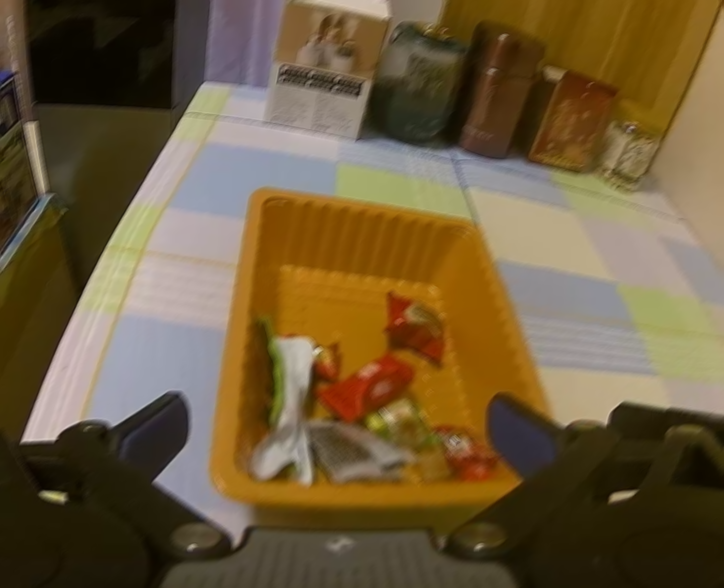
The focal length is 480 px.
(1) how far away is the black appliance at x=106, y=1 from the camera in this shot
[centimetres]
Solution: 62.2 cm
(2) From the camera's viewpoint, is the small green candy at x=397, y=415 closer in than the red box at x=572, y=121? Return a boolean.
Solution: true
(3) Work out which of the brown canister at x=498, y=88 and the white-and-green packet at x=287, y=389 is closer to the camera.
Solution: the white-and-green packet
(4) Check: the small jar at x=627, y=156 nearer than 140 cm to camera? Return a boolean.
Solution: true
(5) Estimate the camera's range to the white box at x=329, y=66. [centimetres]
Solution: 56.7 cm
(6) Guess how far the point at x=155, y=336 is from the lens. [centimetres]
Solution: 35.1 cm
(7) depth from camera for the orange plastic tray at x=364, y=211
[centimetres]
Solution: 42.1 cm
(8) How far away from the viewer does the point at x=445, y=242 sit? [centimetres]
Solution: 44.7 cm
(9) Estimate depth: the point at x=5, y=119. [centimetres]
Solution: 62.4 cm
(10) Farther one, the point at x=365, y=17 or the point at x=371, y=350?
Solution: the point at x=365, y=17
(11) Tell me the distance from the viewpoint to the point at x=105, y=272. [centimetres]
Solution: 38.1 cm
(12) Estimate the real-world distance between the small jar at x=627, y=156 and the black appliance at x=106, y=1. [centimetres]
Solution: 92.2 cm
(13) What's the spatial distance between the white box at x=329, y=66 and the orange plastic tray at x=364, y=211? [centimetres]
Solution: 26.5 cm
